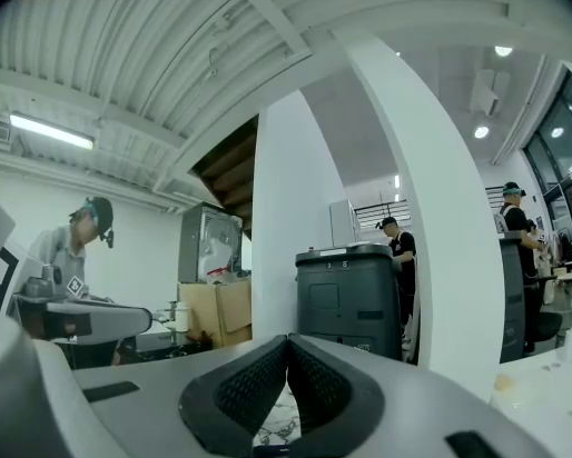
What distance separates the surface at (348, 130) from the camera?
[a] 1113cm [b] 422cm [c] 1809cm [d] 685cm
b
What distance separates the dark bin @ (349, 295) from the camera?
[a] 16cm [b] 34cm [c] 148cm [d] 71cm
d
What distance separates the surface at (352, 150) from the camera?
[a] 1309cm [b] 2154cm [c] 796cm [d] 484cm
d
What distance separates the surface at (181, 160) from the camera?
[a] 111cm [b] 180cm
b
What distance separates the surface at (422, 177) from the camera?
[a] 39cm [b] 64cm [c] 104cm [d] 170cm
a
